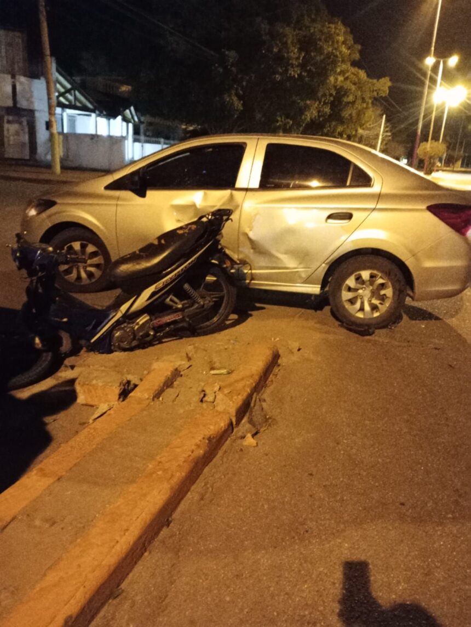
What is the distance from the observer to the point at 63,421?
3.96 meters

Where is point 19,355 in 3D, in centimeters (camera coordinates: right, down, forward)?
(-173, 34, 435)

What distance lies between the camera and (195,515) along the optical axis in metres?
2.79

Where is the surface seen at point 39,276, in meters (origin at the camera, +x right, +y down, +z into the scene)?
(-1.48, -0.28, 4.11)

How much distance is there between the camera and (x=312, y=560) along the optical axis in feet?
8.24

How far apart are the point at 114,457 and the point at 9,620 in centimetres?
112

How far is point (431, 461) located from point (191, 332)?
240 centimetres

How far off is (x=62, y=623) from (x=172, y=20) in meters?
21.0

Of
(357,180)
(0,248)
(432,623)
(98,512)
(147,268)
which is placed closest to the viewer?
(432,623)

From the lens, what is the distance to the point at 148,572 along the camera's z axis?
244 centimetres

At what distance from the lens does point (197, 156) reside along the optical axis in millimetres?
5512

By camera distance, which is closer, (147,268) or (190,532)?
(190,532)

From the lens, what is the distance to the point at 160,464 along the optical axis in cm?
295

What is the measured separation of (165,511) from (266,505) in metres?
0.54

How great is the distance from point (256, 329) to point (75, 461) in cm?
253

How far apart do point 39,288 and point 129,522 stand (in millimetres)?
2301

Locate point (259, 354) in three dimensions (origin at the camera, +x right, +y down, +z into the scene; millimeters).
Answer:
(193, 329, 4398)

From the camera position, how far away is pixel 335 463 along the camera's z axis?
327 centimetres

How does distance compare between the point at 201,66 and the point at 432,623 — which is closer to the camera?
the point at 432,623

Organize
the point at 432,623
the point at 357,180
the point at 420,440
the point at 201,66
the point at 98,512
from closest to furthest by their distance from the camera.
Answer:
the point at 432,623 → the point at 98,512 → the point at 420,440 → the point at 357,180 → the point at 201,66

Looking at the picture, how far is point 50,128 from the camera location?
800 inches

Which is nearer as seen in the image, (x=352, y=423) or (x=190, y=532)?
(x=190, y=532)

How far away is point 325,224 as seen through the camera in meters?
5.15
